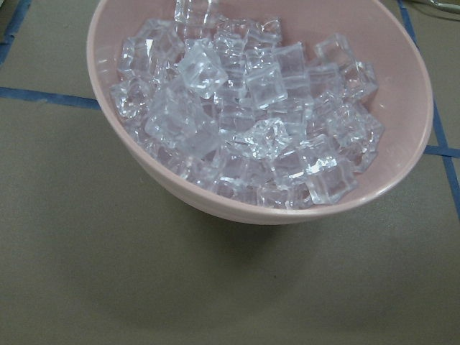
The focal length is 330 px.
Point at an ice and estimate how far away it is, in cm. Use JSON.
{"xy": [200, 68], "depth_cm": 21.3}
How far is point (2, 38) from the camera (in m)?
0.285
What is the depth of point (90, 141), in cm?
25.7
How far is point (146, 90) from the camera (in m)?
0.203
